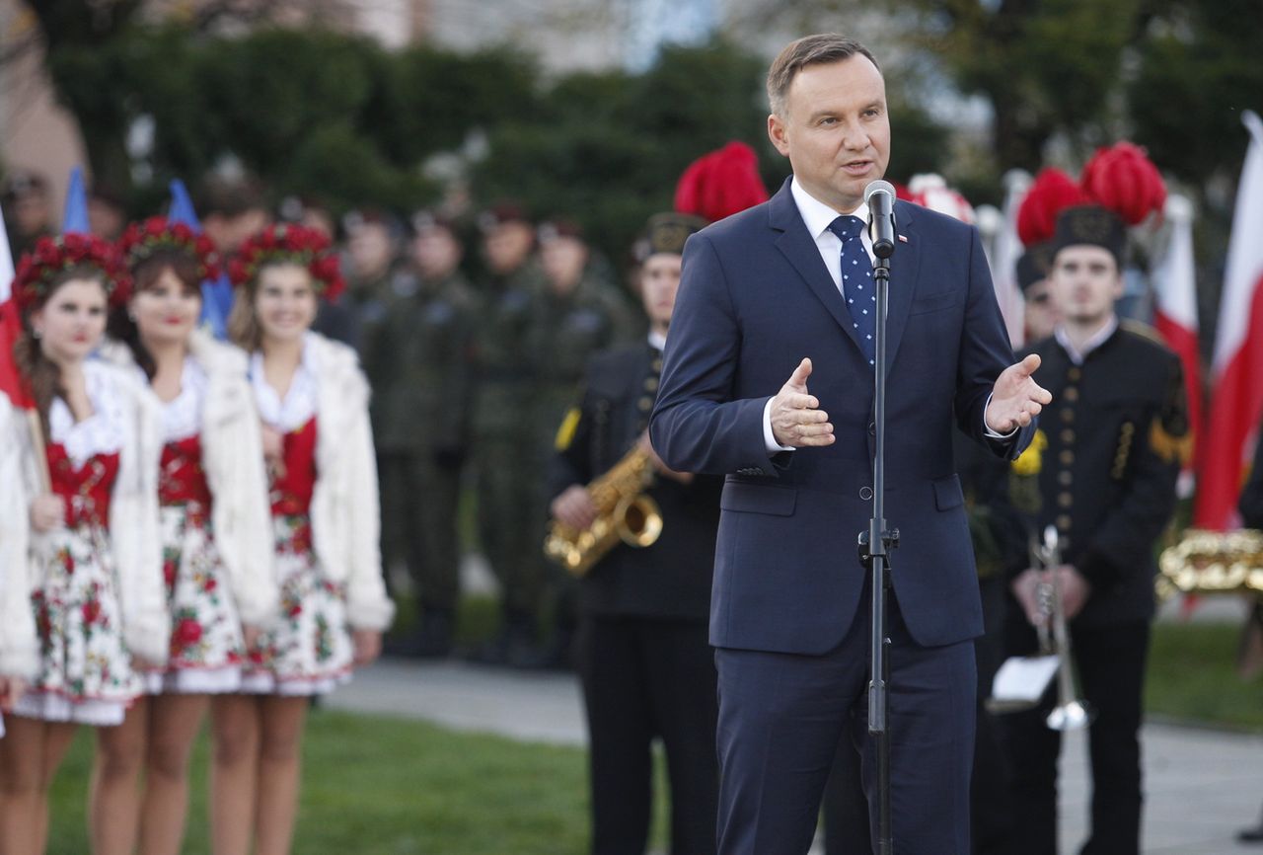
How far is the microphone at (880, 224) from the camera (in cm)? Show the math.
Opposite edges: (880, 179), (880, 259)
Real size across the line of sight: about 15.4 cm
Size in the image = 259 - 179 = 80 px
Focal length: about 4140 px
Distance = focal length * real size / size in the image = 4140 * 15.4 / 80 = 797.0 cm
